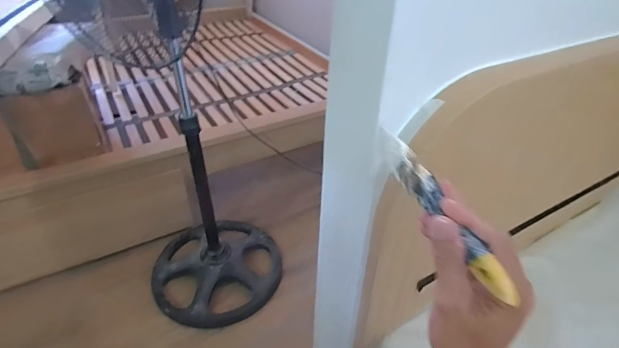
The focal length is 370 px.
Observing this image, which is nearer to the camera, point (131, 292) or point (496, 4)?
point (496, 4)

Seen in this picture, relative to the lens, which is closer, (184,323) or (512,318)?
(512,318)

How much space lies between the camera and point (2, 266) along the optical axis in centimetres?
111.5

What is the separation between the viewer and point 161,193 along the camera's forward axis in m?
1.194

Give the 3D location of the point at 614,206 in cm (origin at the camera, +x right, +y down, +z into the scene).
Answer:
(69.2, 7.4, 83.1)

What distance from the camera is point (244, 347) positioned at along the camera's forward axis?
3.382ft

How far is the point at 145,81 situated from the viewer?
1.632 meters

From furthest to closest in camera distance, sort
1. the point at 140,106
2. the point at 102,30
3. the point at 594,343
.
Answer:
the point at 140,106 > the point at 102,30 > the point at 594,343

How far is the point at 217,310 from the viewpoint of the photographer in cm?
109.5

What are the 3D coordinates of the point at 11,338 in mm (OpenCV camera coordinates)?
(-889, 492, 1092)

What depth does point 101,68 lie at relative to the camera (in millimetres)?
1676

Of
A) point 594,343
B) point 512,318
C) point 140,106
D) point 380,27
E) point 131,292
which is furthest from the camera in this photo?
point 140,106

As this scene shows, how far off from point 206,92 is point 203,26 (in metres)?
0.778

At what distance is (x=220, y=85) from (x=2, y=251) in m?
1.034

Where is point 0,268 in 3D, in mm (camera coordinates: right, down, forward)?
(-943, 289, 1115)

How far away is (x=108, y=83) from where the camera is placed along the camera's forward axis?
1.552 metres

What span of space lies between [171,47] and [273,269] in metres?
0.719

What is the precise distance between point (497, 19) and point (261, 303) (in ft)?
3.134

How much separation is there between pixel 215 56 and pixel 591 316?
5.909 ft

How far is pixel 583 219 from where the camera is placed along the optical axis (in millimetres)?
831

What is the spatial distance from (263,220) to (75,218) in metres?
0.631

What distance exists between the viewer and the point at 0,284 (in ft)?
3.706

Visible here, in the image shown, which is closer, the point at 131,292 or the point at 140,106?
the point at 131,292
